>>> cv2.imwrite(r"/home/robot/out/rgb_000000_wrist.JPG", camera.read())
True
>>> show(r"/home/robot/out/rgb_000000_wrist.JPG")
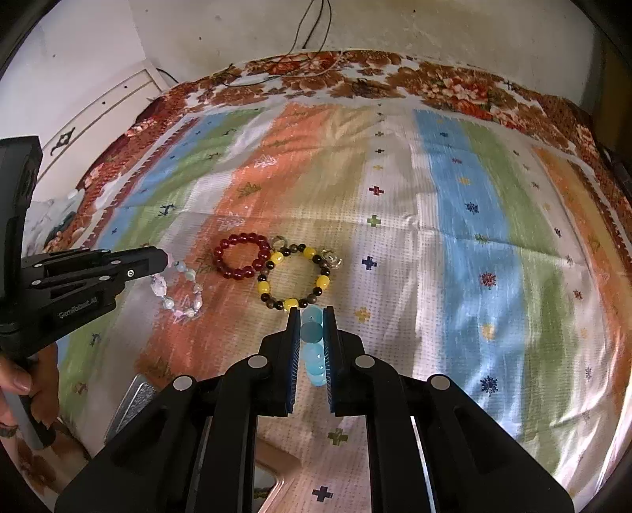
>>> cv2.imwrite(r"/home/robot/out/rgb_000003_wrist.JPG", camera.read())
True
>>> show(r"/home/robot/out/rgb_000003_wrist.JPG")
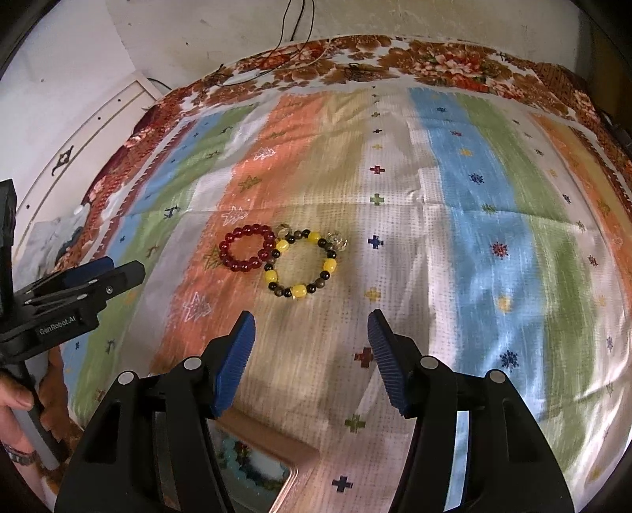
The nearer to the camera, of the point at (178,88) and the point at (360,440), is the point at (360,440).
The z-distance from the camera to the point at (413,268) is 9 inches.
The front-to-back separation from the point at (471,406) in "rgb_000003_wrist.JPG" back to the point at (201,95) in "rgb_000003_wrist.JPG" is 26 inches.
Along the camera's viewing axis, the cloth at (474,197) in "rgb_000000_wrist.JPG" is 12 inches out.
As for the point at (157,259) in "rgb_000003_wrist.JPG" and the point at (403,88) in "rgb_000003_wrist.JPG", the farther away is the point at (403,88) in "rgb_000003_wrist.JPG".
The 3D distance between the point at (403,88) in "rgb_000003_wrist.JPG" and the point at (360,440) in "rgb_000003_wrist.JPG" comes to 26 inches.
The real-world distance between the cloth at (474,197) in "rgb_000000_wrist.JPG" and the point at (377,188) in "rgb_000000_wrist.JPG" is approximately 6 inches.
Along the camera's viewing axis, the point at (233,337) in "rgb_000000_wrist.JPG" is 9 inches out.
